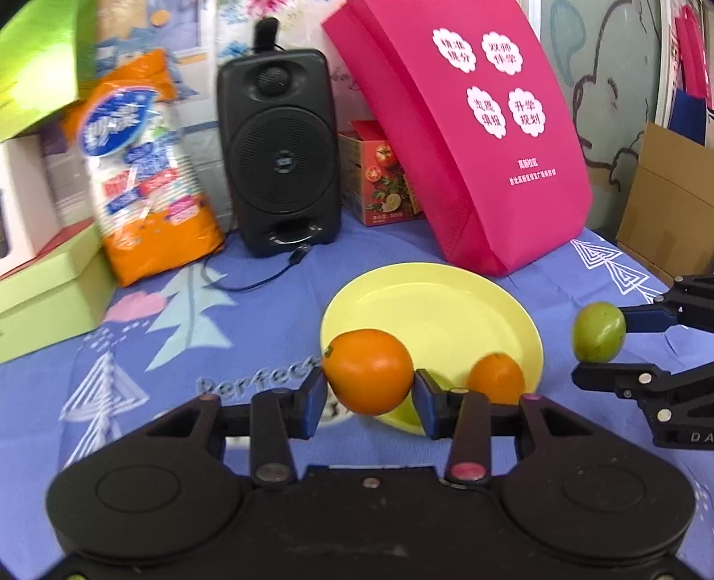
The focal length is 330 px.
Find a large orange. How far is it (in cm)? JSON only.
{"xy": [368, 367], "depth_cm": 13.5}
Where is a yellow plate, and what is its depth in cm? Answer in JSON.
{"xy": [450, 315], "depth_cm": 30.6}
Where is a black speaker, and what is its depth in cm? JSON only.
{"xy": [276, 105], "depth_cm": 28.8}
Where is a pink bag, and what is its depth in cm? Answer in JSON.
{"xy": [459, 85], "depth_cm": 32.3}
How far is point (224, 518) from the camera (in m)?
0.04
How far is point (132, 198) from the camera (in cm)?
29.4
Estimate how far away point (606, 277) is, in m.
0.35
